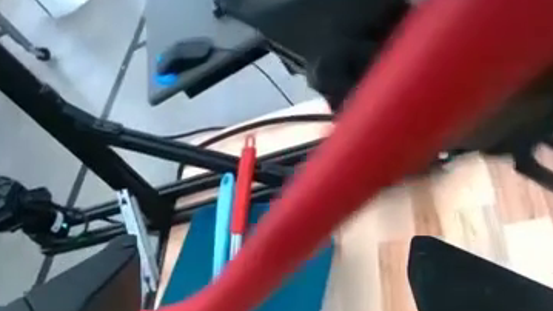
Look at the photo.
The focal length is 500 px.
Query: From the camera, how far is the point at <133, 60>? Roughly is fine.
Result: 3156 millimeters
Query: Is the point at <335, 307> nearer to the point the photo was taken from than the point at <481, 42>? Yes or no?
Result: no
Query: camera to the point at <168, 90> distance pls
Roughly is fine.
Result: 889 millimeters
Query: So how far is the point at <133, 60> from the point at <168, 90>? Roughly is fine.
Result: 2433 millimeters
Query: distance from camera to the point at <538, 50>? Roughly is fine.
Result: 80 millimeters
Query: How far does the point at <526, 294> lie from the point of view of this shot? Roughly is fine.
Result: 79 millimeters
Query: I want to know how far the point at <59, 291> is from the point at <526, 294>. Roughly is fine.
Result: 71 millimeters
Query: distance camera the point at <59, 291>
Roughly is fine.
Result: 72 millimeters
